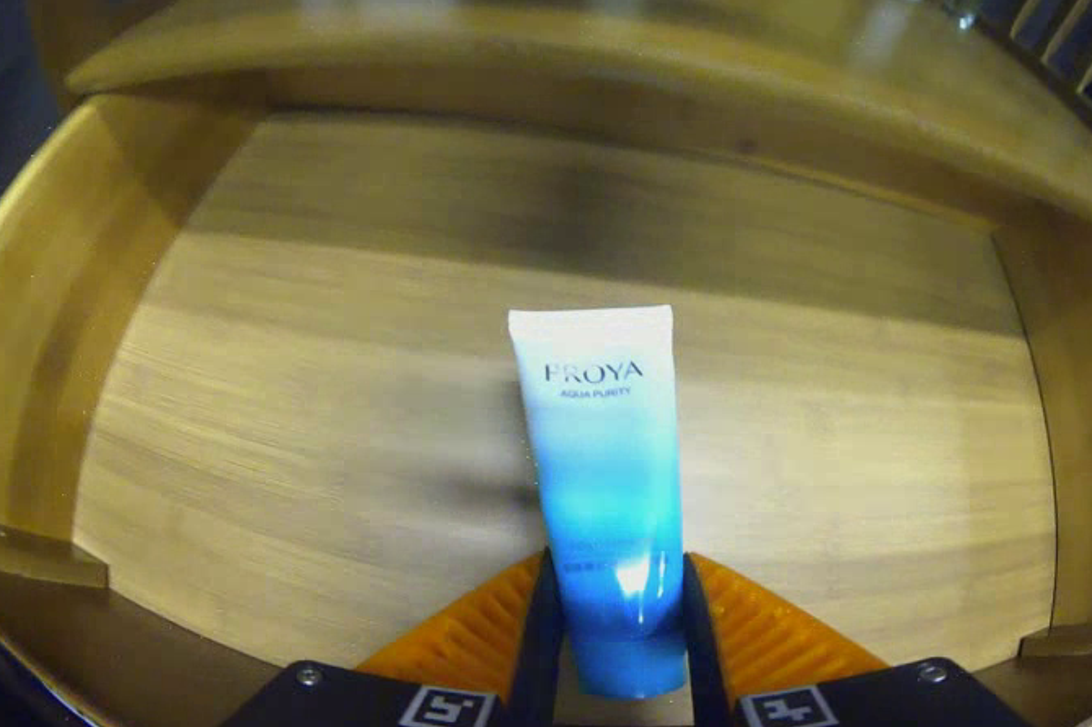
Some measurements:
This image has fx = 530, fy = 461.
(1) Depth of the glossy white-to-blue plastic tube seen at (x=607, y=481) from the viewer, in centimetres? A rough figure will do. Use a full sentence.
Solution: The camera is separated from the glossy white-to-blue plastic tube seen at (x=607, y=481) by 12 cm.
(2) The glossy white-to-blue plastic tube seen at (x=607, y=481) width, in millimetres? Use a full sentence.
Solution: The glossy white-to-blue plastic tube seen at (x=607, y=481) measures 32 mm across.
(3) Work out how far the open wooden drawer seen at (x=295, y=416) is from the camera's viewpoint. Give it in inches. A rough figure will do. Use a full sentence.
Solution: The depth of the open wooden drawer seen at (x=295, y=416) is 7 in.
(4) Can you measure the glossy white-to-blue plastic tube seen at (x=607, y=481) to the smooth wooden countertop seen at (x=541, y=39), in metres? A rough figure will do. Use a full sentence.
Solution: The 3D distance between the glossy white-to-blue plastic tube seen at (x=607, y=481) and the smooth wooden countertop seen at (x=541, y=39) comes to 0.14 m.
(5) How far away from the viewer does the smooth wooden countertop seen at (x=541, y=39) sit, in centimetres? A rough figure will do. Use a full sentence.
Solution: The range from the camera to the smooth wooden countertop seen at (x=541, y=39) is 13 cm.
